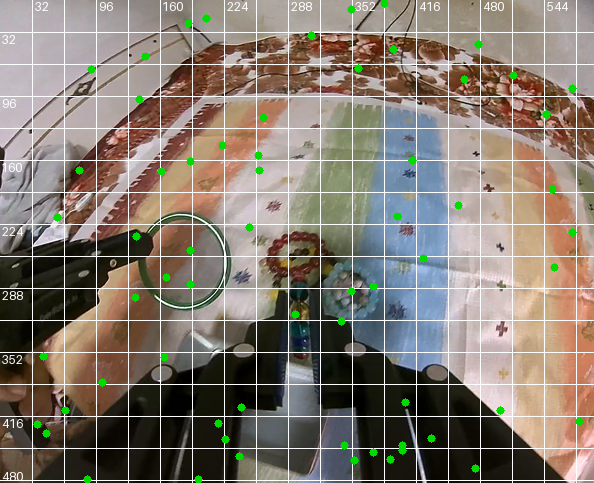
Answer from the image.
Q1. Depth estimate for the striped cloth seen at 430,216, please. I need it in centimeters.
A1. ~33.9 cm

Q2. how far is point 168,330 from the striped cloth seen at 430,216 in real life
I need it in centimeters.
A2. ~38.0 cm

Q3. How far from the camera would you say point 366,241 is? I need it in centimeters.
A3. ~33.3 cm

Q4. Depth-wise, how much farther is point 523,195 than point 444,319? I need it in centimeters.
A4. ~7.5 cm

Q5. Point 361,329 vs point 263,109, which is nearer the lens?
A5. Point 361,329

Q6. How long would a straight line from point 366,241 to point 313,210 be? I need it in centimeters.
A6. ~8.9 cm

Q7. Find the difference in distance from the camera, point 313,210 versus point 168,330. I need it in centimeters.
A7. ~8.8 cm

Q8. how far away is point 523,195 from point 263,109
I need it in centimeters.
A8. ~59.0 cm

